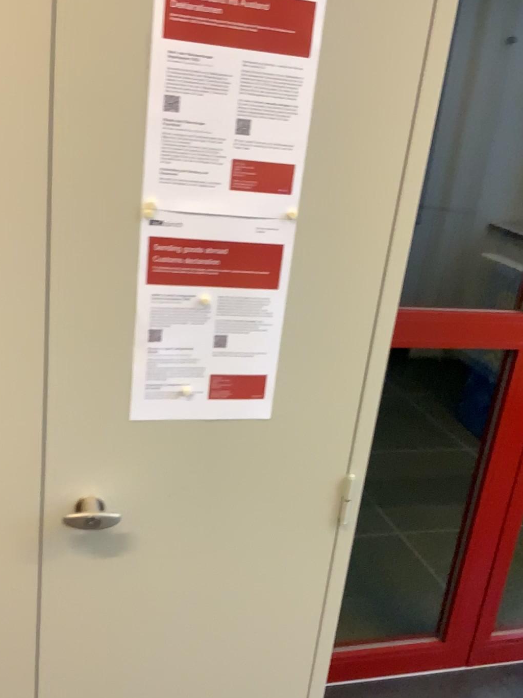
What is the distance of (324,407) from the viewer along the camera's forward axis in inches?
48.8

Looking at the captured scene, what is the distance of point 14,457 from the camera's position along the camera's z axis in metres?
1.13

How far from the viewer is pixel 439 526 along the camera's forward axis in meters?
3.16

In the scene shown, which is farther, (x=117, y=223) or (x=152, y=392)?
(x=152, y=392)

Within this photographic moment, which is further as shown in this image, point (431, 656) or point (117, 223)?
point (431, 656)

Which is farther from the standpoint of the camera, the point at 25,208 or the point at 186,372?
the point at 186,372

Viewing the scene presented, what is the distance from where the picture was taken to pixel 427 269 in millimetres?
4670

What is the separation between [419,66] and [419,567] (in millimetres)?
2163

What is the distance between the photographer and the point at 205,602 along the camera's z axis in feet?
4.29

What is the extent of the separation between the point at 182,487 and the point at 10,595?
0.30 metres

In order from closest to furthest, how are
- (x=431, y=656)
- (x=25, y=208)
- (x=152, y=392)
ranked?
(x=25, y=208) → (x=152, y=392) → (x=431, y=656)

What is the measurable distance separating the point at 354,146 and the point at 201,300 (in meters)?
0.29

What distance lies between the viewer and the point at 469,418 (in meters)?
4.30

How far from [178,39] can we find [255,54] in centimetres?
10

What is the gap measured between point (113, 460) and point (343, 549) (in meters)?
0.42

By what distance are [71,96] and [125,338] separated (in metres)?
0.31

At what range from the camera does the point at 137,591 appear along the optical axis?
126 cm

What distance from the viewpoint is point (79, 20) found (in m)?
0.96

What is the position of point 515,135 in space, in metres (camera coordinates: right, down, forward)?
(1.45, -1.21, 4.73)

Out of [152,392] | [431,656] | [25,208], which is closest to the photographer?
[25,208]

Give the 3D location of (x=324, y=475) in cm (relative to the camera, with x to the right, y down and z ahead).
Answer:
(10, 20, 128)

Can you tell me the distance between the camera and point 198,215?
1083 mm

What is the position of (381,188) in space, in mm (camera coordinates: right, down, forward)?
(166, -221, 1146)
